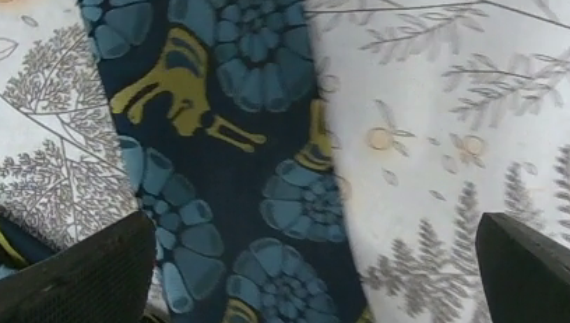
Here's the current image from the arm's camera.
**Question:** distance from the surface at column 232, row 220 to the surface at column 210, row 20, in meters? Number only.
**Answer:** 0.068

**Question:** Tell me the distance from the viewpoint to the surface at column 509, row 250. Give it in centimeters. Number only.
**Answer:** 12.7

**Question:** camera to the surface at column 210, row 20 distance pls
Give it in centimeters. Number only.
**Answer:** 20.3

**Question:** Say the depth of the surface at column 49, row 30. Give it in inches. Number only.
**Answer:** 8.5

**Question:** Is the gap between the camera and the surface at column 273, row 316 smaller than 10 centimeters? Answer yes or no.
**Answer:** no

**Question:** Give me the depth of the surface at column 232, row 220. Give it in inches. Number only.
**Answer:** 8.3

